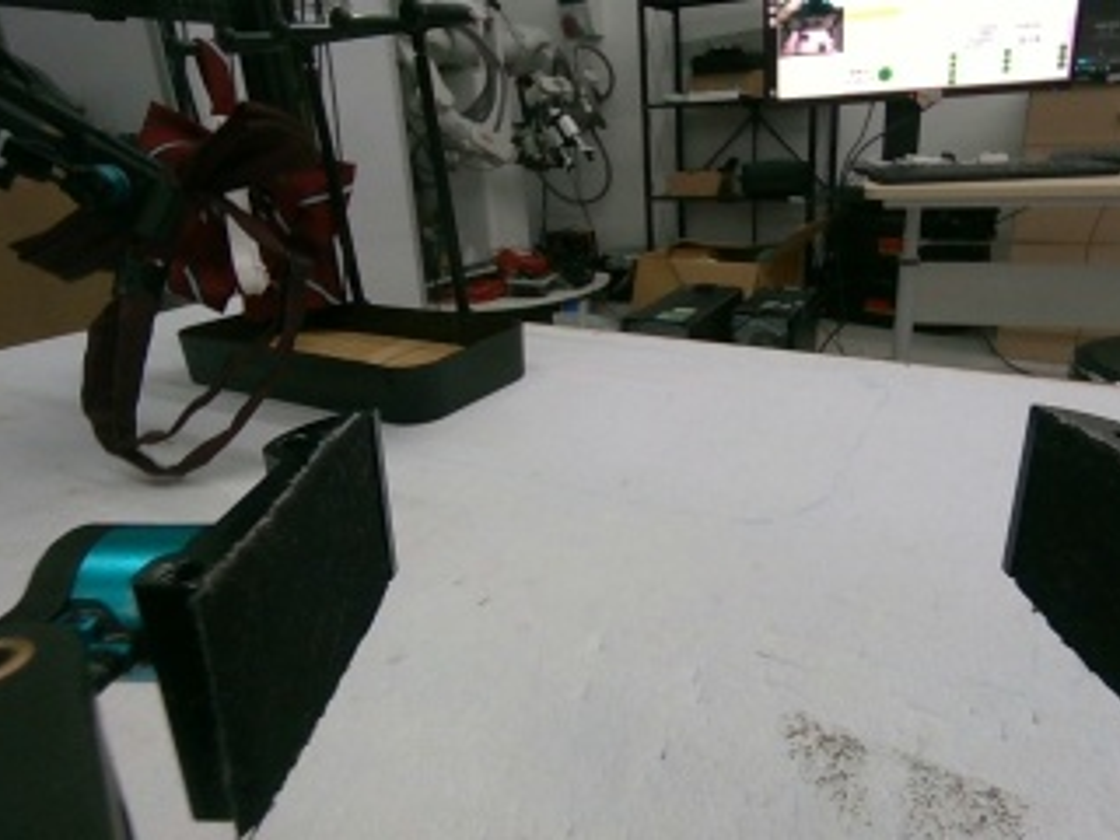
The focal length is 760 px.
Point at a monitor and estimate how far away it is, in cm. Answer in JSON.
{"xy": [859, 47], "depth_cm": 155.8}
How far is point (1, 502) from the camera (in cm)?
31.1
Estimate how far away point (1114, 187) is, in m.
1.210
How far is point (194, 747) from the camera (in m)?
0.063
